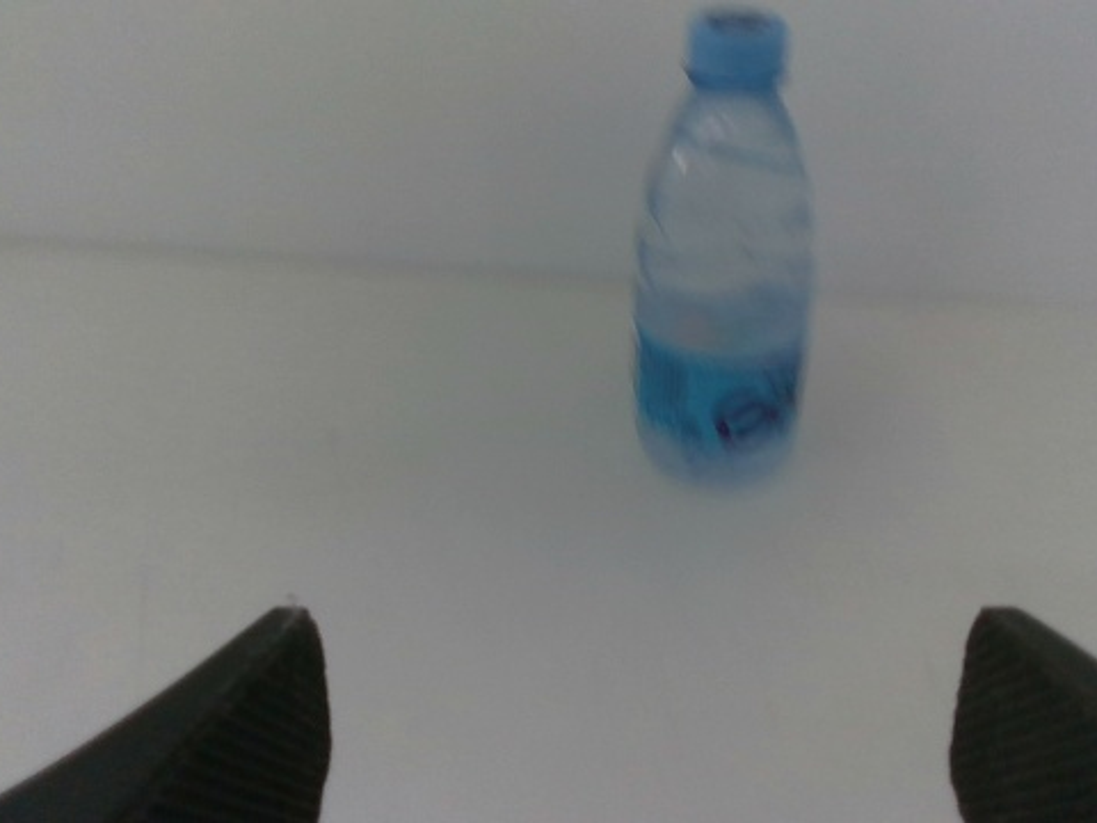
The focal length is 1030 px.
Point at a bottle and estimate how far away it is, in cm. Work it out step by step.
Pixel: (727, 270)
Edges: (636, 243), (810, 249)
Span in the image = √((810 - 636)² + (249 - 243)²) = 174 px
Physical span ≈ 6.2 cm
Distance = focal length × physical span / span in the image = 1030 × 6.2 / 174 = 36.7 cm
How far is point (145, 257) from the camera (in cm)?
55.6
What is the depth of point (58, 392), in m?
0.461
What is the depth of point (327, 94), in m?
0.492
